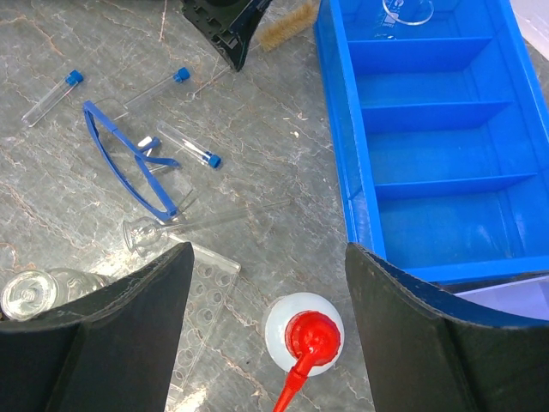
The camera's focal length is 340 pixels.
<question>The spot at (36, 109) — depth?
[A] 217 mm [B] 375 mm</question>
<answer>B</answer>
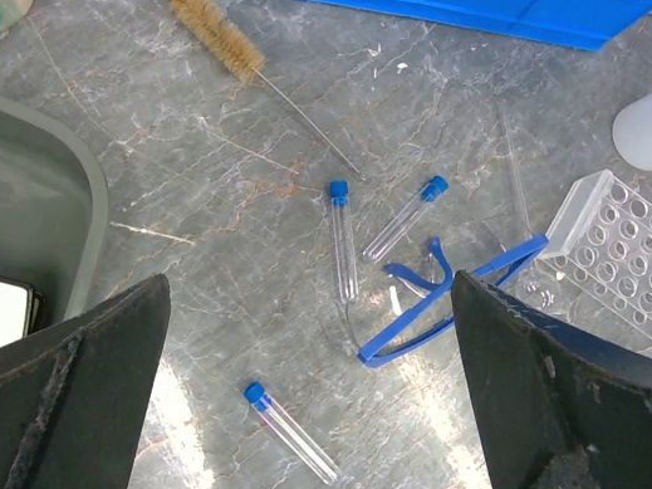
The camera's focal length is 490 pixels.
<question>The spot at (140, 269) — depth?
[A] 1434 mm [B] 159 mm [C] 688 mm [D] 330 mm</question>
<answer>D</answer>
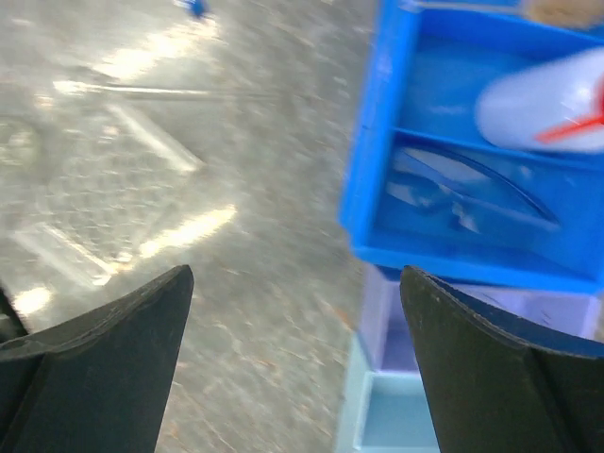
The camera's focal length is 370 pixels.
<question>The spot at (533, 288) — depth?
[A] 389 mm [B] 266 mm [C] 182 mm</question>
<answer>B</answer>
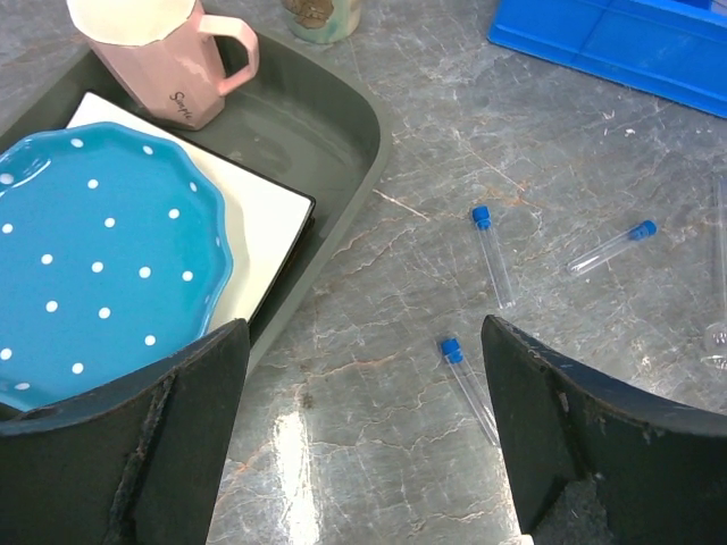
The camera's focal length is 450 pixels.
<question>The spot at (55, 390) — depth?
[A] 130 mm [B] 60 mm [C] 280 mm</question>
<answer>C</answer>
